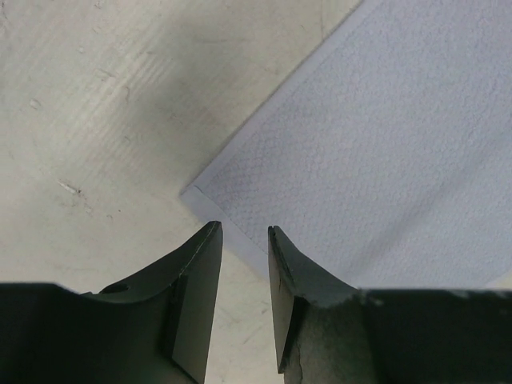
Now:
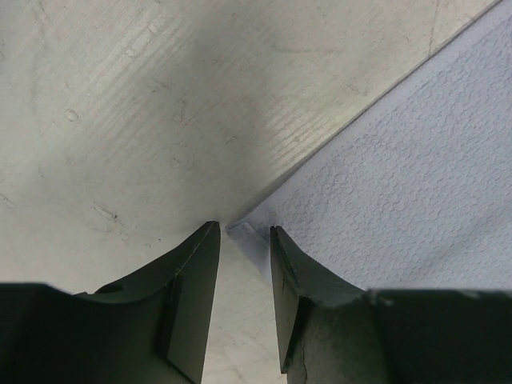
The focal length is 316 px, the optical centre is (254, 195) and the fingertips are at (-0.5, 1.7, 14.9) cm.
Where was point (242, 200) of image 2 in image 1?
[187, 170]
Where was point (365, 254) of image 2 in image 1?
[302, 212]
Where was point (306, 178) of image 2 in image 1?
[241, 145]
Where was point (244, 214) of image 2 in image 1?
[191, 181]
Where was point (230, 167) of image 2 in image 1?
[173, 141]
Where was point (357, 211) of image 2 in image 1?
[288, 172]
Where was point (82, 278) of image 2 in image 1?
[53, 251]
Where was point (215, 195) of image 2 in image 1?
[164, 166]
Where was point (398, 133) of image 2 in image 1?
[311, 101]
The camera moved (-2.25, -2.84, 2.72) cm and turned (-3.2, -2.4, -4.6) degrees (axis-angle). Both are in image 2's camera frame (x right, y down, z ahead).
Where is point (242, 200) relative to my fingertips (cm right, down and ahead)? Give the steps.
In image 1: (187, 170)
Lens distortion: small
Without the rotation = (187, 170) rotated by (3.2, 2.4, 4.6) degrees = (203, 148)
Shift in y = 148 − 200 = -52 px
Pixels from centre = 148 − 195 = -47 px
Depth = (focal length × move down − pixels from centre × move ahead) ÷ shift = (316 × (-2.84) − (-47) × 2.72) ÷ (-52) = (-897.44 − (-127.84)) ÷ (-52) = -769.6 ÷ (-52) = 14.8 cm
Right of the camera = (x − centre x) × depth ÷ focal length = (242 − 254) × 14.8 ÷ 316 = -0.6 cm
Down from the camera = (y − centre y) × depth ÷ focal length = (200 − 195) × 14.8 ÷ 316 = 0.2 cm
Offset = (right, down, depth) − fingertips = (-0.6, 0.2, 14.8) − (-0.5, 1.7, 14.9) = (-0.1, -1.5, -0.1) cm
Would closing now pinch that exact spot? maybe
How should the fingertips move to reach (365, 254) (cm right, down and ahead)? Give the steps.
In image 1: (302, 212)
Lens distortion: small
Without the rotation = (302, 212) rotated by (3.2, 2.4, 4.6) degrees = (315, 199)
Shift in y = 199 − 254 = -55 px
Pixels from centre = 199 − 195 = 4 px
Depth = (focal length × move down − pixels from centre × move ahead) ÷ shift = (316 × (-2.84) − 4 × 2.72) ÷ (-55) = (-897.44 − 10.88) ÷ (-55) = -908.32 ÷ (-55) = 16.5 cm
Right of the camera = (x − centre x) × depth ÷ focal length = (365 − 254) × 16.5 ÷ 316 = 5.8 cm
Down from the camera = (y − centre y) × depth ÷ focal length = (254 − 195) × 16.5 ÷ 316 = 3.1 cm
Offset = (right, down, depth) − fingertips = (5.8, 3.1, 16.5) − (-0.5, 1.7, 14.9) = (6.3, 1.4, 1.6) cm
Would closing now pinch that exact spot? no
